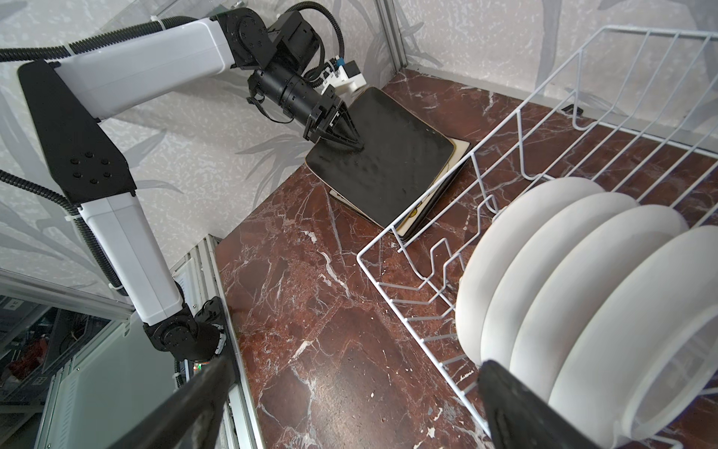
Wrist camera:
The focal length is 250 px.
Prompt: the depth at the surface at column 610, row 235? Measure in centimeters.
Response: 17.5 centimeters

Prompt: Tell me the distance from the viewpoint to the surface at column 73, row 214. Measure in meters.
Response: 0.291 meters

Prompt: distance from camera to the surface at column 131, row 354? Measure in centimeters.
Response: 61.9 centimeters

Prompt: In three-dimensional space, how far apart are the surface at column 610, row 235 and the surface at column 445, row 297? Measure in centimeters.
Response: 20.6 centimeters

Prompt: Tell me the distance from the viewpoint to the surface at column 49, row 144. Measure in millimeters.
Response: 248 millimeters

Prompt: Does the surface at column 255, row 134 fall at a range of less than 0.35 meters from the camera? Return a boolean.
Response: false

